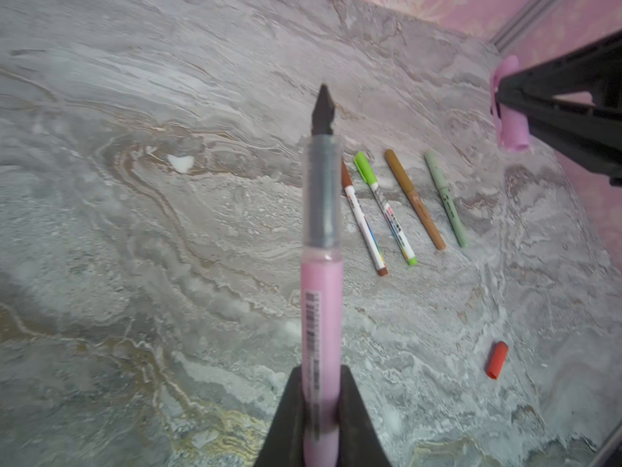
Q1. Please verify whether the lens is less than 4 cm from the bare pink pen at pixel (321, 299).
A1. no

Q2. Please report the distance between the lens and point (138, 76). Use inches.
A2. Around 10.2 in.

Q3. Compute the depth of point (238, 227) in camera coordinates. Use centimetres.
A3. 24.4 cm, roughly.

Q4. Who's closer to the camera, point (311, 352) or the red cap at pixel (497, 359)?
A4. Point (311, 352), it seems.

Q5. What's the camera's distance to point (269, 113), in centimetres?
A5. Roughly 30.0 cm from the viewpoint.

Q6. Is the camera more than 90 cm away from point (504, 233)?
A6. no

